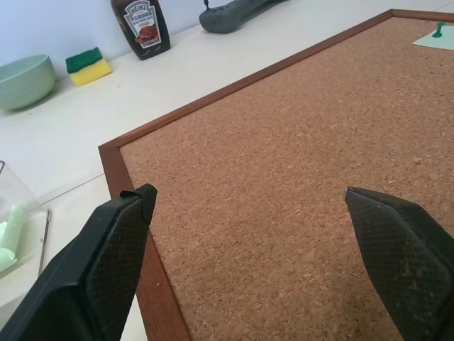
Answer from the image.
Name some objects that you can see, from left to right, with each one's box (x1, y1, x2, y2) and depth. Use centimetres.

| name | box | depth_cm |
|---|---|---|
| green bowl | [0, 55, 55, 110] | 42.4 |
| clear plastic container | [0, 161, 49, 329] | 23.5 |
| yellow green sponge | [66, 48, 111, 87] | 46.7 |
| Heinz sauce bottle | [111, 0, 170, 60] | 47.0 |
| cork board | [120, 18, 454, 341] | 15.4 |
| dark gray device | [199, 0, 277, 33] | 48.2 |

